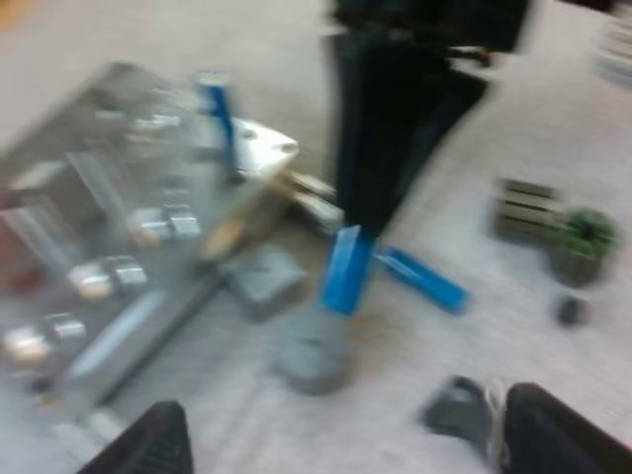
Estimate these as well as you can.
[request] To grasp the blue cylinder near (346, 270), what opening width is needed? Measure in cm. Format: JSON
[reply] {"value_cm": 1.6}
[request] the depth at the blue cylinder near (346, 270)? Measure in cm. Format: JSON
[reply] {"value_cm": 24.3}
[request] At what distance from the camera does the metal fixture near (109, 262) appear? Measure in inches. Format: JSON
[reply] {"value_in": 15.0}
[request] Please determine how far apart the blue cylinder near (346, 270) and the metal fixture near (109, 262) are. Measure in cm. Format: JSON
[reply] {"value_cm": 20.1}
